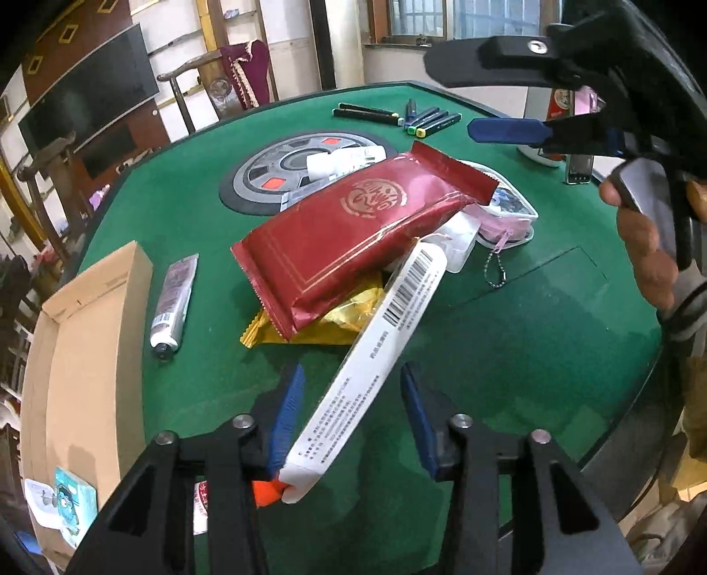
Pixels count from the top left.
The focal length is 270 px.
What's the depth of the silver tube near (172, 305) in this frame?
1: 11.0 cm
2: 17.5 cm
-> 2
Of the long white package near (367, 367) and the green table near (508, 354), which sits deeper in the scene?
1: the long white package
2: the green table
-> 2
Estimate how far from the lens the gold foil packet near (349, 316) is.
1: 14.6 cm
2: 30.5 cm
-> 1
Compare the depth of the red foil packet near (354, 239) and the spot at pixel (245, 137); which is closer to the camera?
1: the spot at pixel (245, 137)
2: the red foil packet near (354, 239)
-> 2
I'd like the distance from the camera to the spot at pixel (423, 159).
1: 12.6 cm
2: 18.1 cm
3: 6.1 cm
4: 8.8 cm
-> 2
Figure out whether the spot at pixel (396, 332) or the spot at pixel (511, 316) is nearer the camera.
1: the spot at pixel (396, 332)
2: the spot at pixel (511, 316)
-> 1
